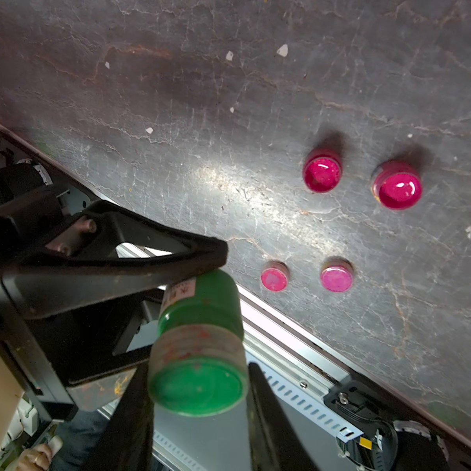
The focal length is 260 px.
- Is the green paint jar too wide for a 5 centimeters grip?
a: No
b: Yes
- a: No
- To place the green-topped lid at the green paint jar, would a person move it down or up in the picture?
a: up
b: down
- a: up
